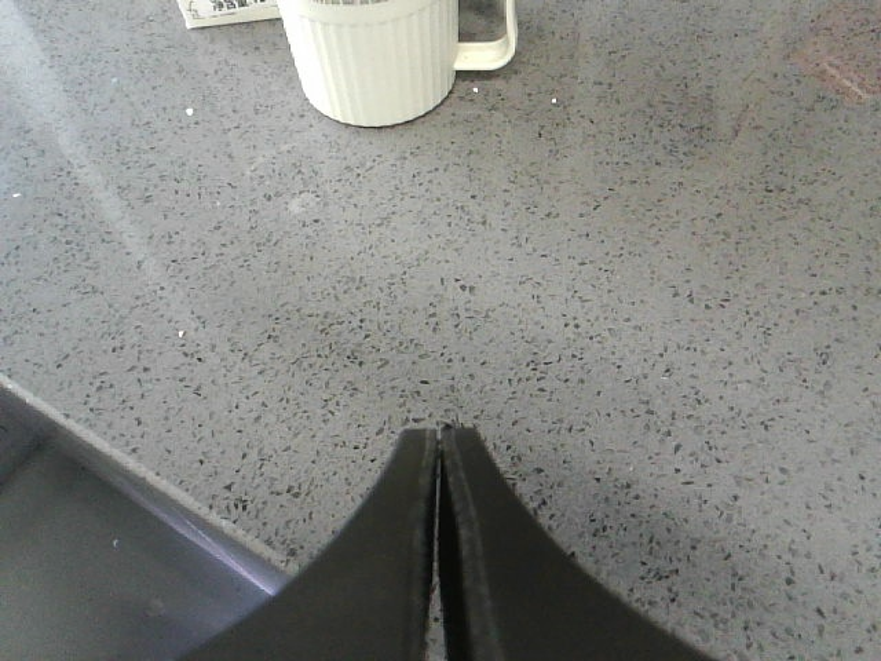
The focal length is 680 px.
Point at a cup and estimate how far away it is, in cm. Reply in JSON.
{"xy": [377, 62], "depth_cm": 28.4}
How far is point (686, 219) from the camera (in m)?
0.276
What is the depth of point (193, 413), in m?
0.236
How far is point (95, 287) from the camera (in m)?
0.269
